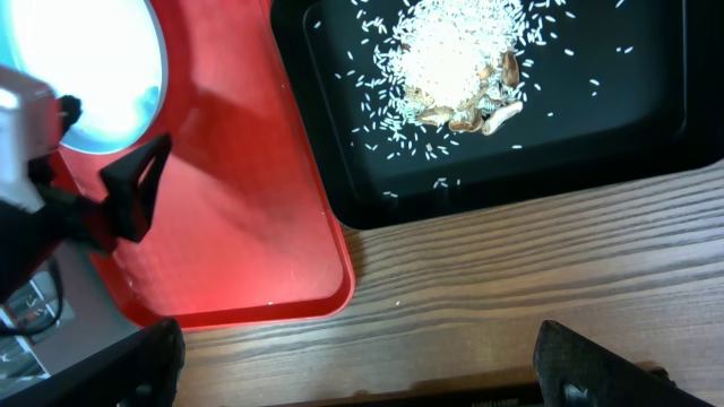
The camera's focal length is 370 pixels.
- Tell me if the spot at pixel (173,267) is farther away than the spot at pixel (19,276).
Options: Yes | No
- Yes
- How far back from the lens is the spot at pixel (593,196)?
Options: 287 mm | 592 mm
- 287 mm
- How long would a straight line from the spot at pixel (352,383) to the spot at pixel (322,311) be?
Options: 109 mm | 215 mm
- 109 mm
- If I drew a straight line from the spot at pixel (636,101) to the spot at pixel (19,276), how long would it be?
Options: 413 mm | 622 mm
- 413 mm
